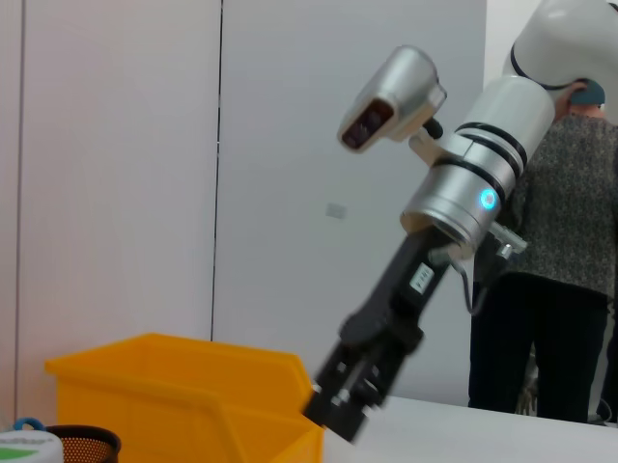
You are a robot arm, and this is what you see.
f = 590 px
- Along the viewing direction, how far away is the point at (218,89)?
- 94.6 centimeters
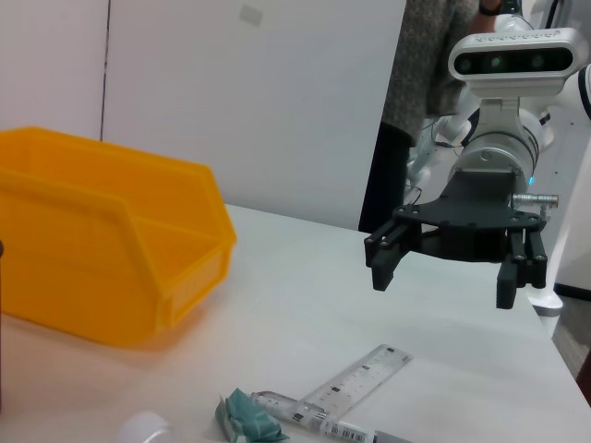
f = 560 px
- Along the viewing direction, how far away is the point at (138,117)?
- 83.2 centimeters
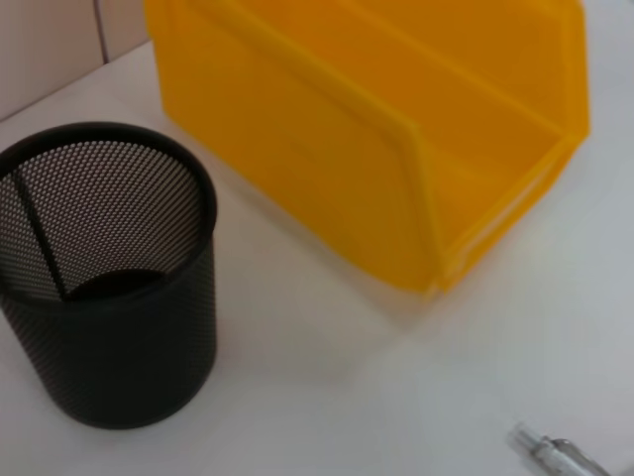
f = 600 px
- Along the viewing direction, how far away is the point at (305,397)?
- 28.1 centimeters
